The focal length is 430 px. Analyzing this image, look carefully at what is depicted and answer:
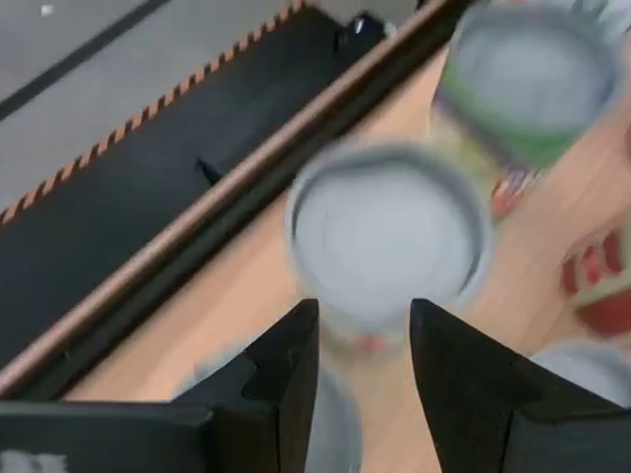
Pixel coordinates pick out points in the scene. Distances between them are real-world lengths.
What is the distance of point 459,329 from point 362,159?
71 millimetres

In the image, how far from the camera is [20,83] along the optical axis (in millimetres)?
1294

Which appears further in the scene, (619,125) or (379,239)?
(619,125)

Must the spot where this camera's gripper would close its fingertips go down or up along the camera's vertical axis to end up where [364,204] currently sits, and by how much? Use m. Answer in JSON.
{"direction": "up", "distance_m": 0.031}

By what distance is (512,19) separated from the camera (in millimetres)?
163

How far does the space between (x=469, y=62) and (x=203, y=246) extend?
0.148 meters

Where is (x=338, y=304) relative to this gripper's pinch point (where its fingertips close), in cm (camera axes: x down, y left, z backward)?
(0.0, 0.5, -1.7)

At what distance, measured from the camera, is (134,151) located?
80.8cm

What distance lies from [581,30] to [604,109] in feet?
0.108

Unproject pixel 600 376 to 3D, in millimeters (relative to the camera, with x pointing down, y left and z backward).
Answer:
(56, -113, -165)

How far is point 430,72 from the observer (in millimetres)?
261

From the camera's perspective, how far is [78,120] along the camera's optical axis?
1241 mm

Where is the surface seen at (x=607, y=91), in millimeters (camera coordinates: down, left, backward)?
(-52, -105, -149)

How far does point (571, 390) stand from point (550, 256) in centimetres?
17.5

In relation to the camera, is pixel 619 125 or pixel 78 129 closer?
pixel 619 125

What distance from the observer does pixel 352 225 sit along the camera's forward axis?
0.440 feet

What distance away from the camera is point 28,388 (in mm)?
201

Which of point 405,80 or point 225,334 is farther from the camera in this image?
point 405,80

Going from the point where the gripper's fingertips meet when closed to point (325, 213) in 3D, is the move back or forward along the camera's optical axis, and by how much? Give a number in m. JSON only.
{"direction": "forward", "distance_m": 0.026}

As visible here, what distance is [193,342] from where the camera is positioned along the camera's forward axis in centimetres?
20.1

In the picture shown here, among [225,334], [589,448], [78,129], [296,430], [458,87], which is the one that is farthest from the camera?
[78,129]

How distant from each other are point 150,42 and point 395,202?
4.807 feet

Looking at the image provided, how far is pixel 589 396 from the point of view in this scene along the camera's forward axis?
0.060 metres

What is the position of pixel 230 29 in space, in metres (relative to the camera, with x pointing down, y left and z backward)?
(-0.670, 0.273, -1.383)

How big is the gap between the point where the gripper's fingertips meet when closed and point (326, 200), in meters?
0.043

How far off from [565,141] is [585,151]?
0.096 meters

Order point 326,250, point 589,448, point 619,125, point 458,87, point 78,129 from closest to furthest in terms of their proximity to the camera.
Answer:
point 589,448 → point 326,250 → point 458,87 → point 619,125 → point 78,129
